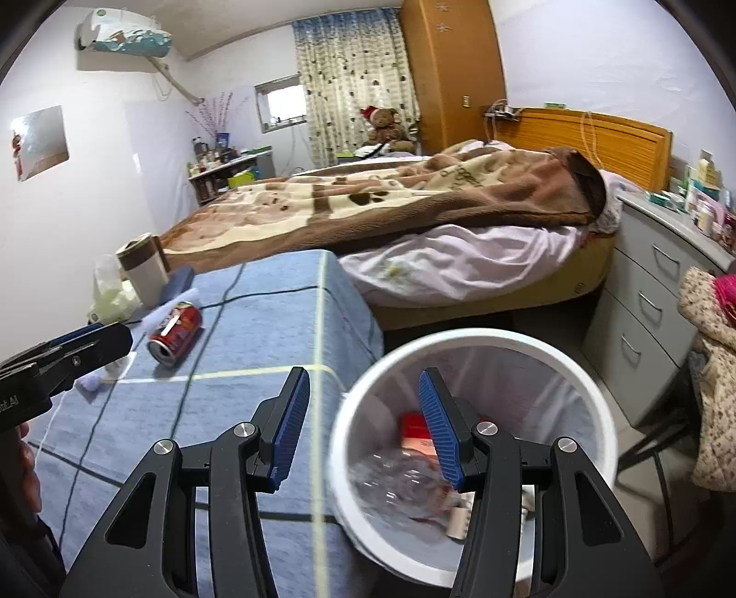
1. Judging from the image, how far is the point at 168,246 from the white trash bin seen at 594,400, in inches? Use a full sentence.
Taking depth into account, the point at 168,246 and the white trash bin seen at 594,400 are 45.9 in apart.
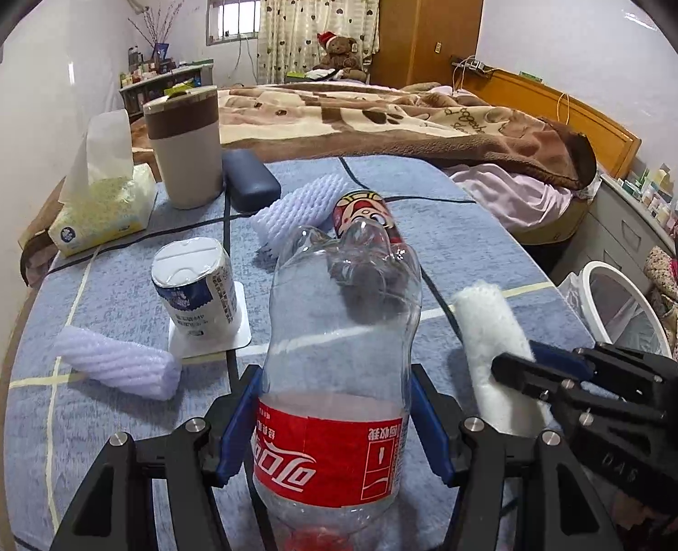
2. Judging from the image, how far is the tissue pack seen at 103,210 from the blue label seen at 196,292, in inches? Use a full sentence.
Taking depth into account, the tissue pack seen at 103,210 and the blue label seen at 196,292 are 8.1 in apart.
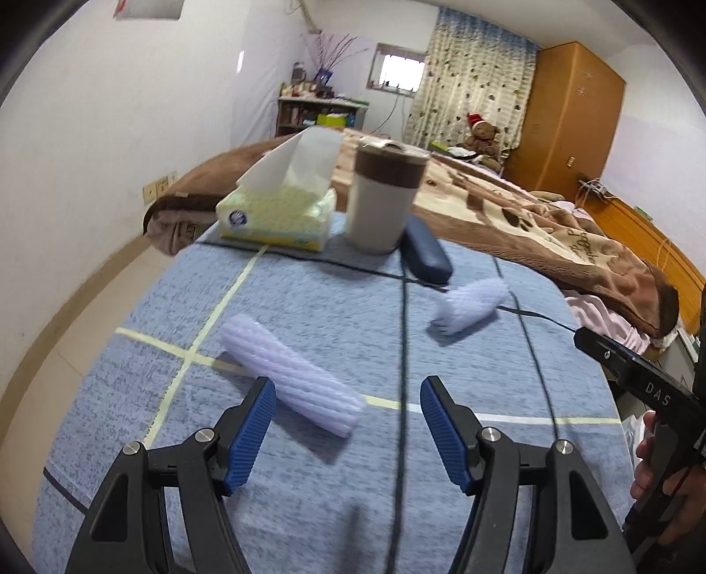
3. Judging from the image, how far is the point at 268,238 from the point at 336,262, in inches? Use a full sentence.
Taking depth into account, the point at 268,238 and the point at 336,262 are 3.3 in apart.
